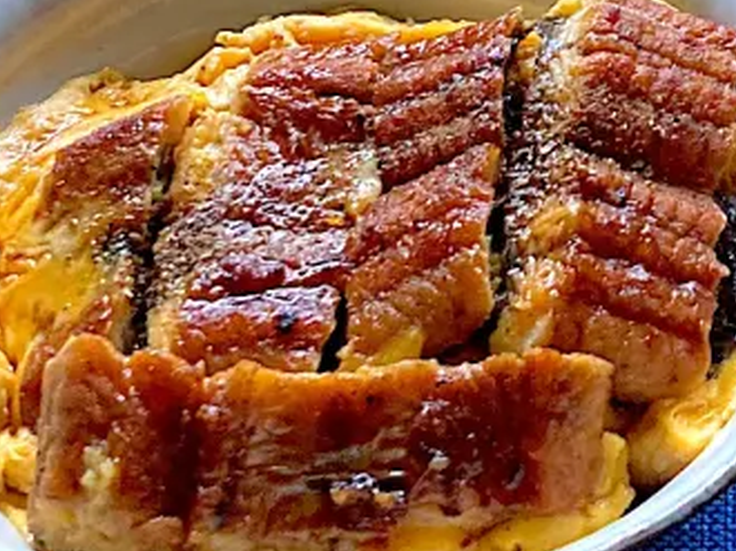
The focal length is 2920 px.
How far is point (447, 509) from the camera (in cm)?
41.5
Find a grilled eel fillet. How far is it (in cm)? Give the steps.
Position in the image: (320, 469)
Edges: (39, 474), (623, 465)
Size in the image = √((623 − 39)² + (474 − 465)²) = 584 px
True size ≈ 8.3 cm
Distance = focal length × true size / size in the image = 2920 × 8.3 / 584 = 41.5 cm
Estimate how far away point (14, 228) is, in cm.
45.2
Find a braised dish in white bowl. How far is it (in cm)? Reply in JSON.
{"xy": [346, 248], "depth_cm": 44.5}
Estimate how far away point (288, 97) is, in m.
0.467
